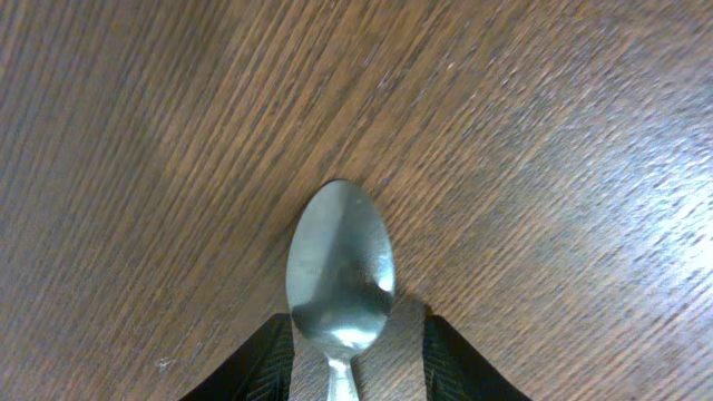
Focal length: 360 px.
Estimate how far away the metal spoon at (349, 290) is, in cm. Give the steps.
Physical size ≈ 2.9 cm
Edge pixels: (286, 290), (393, 290)
Size in the image = 393 - 286 = 107 px
Distance = focal length * physical size / size in the image = 360 * 2.9 / 107 = 9.8 cm
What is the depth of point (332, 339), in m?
0.097
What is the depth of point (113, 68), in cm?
9.6
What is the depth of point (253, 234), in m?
0.100
